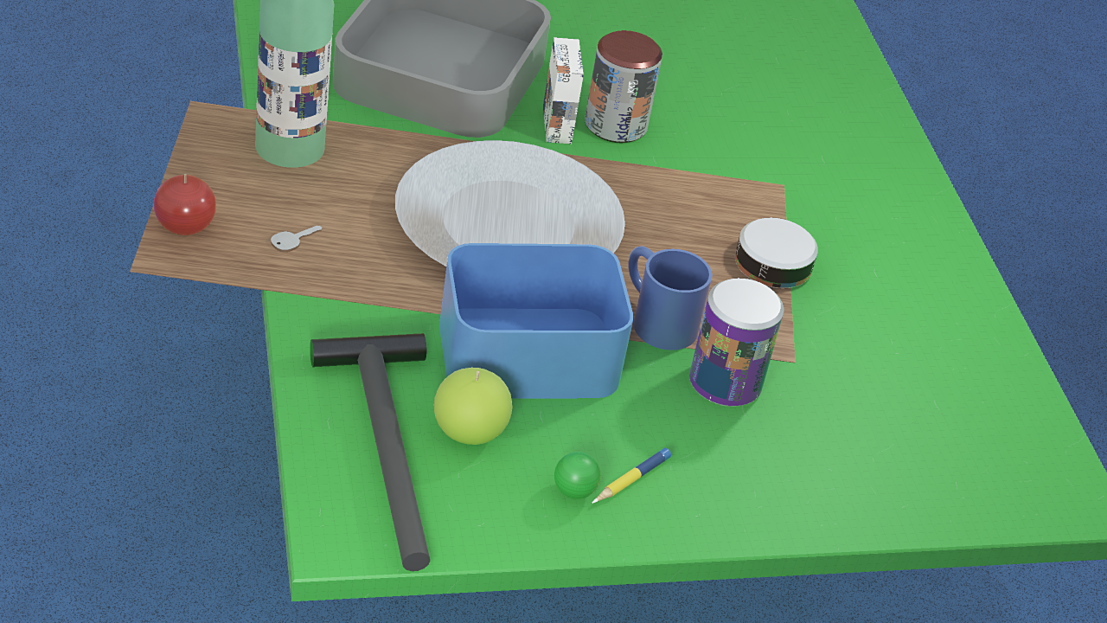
Which object has the greater depth, the can near (x=776, y=253) or the spot at (x=1012, y=227)?
=> the spot at (x=1012, y=227)
Which object has the greater depth, the spot at (x=536, y=188) or the hammer near (x=385, y=425)?
=> the spot at (x=536, y=188)
Which object has the greater depth, the bin near (x=537, y=303) or the spot at (x=235, y=68)?
=> the spot at (x=235, y=68)
Which object has the greater depth, the spot at (x=114, y=217) or the spot at (x=371, y=72)?
=> the spot at (x=114, y=217)
Is the mug near (x=669, y=296) less than 4.2 m from the camera? (Y/N)
=> Y
